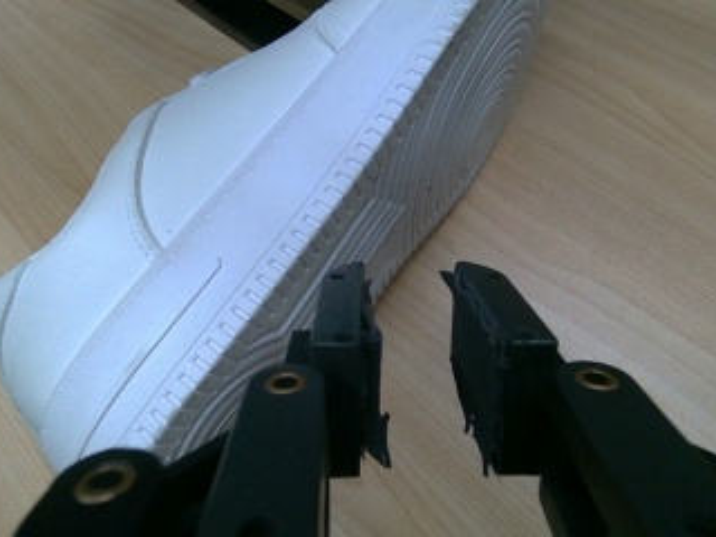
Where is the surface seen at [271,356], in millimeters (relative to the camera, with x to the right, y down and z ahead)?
(-24, 25, 138)

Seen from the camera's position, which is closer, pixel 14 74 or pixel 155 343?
pixel 155 343

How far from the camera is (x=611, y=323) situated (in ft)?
0.656

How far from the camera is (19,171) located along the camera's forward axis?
0.274m

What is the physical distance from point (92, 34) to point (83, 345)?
10.95 inches

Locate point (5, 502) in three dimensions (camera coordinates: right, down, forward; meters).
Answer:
(-0.139, 0.093, 0.194)

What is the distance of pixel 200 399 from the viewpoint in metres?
0.125

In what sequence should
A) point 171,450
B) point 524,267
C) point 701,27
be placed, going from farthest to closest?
point 701,27, point 524,267, point 171,450

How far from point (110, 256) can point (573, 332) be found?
0.174 metres

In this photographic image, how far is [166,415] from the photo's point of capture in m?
0.121

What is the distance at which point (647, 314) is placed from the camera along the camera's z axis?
0.200 m

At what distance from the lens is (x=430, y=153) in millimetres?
166

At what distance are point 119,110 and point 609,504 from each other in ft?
1.025

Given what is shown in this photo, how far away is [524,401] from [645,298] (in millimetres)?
161

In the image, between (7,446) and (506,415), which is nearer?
(506,415)

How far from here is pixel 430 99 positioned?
14.7cm

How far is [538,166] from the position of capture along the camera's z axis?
237 mm

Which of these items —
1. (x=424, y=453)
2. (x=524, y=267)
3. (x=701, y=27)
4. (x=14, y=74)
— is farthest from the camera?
(x=14, y=74)

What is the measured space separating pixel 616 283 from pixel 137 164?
0.631 ft

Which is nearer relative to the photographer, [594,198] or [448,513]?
[448,513]

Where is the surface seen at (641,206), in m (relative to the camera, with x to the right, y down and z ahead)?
(0.131, -0.029, 0.222)

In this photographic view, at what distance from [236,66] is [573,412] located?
15.8 cm

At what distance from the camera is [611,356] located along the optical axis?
0.194 m
